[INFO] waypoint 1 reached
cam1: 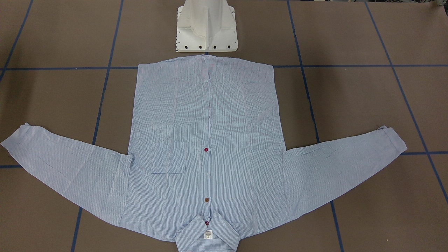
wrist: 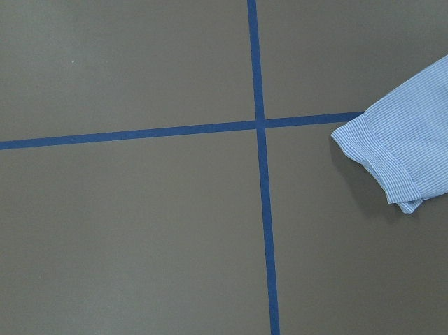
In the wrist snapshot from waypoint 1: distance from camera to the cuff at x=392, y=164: 0.336 m
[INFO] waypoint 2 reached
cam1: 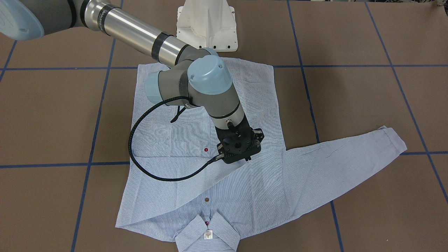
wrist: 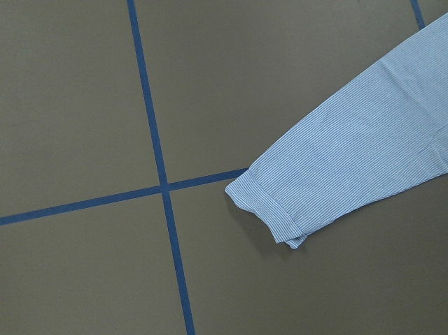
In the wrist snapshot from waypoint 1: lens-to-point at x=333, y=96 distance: 0.359 m
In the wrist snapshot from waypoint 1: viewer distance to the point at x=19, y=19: 0.396 m
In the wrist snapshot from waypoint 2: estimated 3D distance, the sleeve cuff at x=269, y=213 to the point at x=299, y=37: 0.251 m
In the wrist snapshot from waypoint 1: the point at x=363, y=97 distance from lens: 0.356 m
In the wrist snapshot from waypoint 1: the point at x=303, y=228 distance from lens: 0.360 m
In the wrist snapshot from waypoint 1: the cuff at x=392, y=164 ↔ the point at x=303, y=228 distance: 0.114 m
